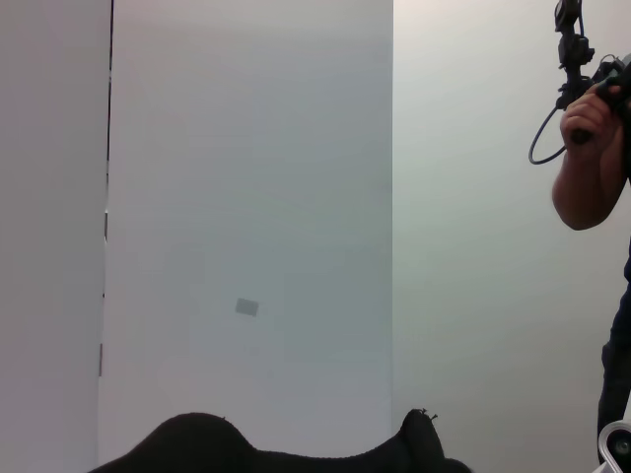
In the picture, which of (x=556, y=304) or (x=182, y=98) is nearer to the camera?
(x=182, y=98)

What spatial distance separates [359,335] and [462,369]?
1.010 metres

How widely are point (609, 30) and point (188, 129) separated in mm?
1382

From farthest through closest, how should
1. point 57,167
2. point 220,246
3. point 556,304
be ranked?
point 556,304 → point 220,246 → point 57,167

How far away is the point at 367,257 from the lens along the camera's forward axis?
838 millimetres

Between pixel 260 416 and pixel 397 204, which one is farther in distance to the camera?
pixel 397 204

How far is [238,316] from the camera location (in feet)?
2.736

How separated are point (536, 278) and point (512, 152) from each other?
1.171ft

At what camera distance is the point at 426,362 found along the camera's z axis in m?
1.778

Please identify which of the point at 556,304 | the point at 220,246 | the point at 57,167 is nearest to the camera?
the point at 57,167

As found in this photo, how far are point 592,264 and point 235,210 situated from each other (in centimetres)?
116.1

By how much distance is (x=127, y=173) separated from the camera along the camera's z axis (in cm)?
84.3

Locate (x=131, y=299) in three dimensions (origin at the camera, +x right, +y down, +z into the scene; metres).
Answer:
(-0.245, 0.083, 0.835)

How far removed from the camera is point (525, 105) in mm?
1664

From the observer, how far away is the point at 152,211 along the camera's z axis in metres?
0.841

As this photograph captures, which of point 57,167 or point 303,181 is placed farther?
point 303,181

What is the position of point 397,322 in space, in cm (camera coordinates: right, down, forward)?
(26.7, 25.2, 180.9)

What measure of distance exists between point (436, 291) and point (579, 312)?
1.248 feet

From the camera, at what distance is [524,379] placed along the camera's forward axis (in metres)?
1.682

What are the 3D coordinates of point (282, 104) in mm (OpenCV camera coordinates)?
(-37, -190, 848)

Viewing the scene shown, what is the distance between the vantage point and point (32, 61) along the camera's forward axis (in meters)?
0.674

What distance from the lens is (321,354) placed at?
0.831 meters

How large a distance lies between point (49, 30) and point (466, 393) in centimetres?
145.3
